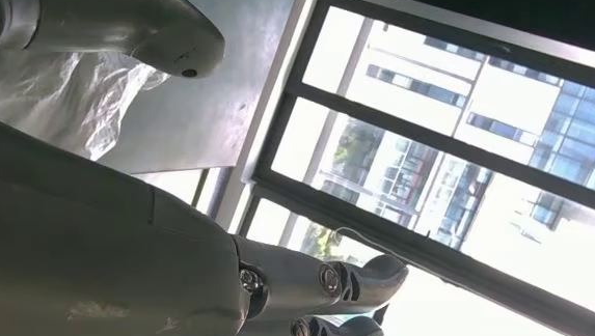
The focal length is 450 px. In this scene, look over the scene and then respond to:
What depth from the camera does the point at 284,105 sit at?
102.37 inches

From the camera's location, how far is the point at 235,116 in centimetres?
68.1

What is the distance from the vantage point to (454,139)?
7.730 feet

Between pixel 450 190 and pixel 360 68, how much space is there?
824mm

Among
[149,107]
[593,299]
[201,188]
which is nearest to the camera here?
[149,107]

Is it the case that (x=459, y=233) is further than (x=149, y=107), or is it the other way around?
(x=459, y=233)

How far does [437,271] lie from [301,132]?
1066mm

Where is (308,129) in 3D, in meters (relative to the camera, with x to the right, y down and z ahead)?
(0.066, -0.229, 2.627)

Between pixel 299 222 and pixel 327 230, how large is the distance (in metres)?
0.174

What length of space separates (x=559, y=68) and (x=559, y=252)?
2.914 feet

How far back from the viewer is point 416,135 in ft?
7.906

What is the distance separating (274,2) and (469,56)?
1.958 meters

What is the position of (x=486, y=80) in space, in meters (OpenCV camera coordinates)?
(0.967, -0.450, 2.295)

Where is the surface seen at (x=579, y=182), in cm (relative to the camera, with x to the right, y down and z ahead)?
(135.2, 6.6, 215.7)

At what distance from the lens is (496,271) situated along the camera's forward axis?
224.1 cm

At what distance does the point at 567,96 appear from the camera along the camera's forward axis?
7.126 ft

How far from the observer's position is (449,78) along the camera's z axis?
235.6cm

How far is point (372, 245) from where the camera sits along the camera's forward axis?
2.466 metres

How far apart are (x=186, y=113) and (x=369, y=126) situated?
203.5 centimetres

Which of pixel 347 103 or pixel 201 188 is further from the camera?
pixel 347 103

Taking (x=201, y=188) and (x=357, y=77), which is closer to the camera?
(x=201, y=188)

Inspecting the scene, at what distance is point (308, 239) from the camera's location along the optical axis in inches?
102.48

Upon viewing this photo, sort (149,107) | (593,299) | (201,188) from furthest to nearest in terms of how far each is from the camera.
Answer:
(593,299)
(201,188)
(149,107)
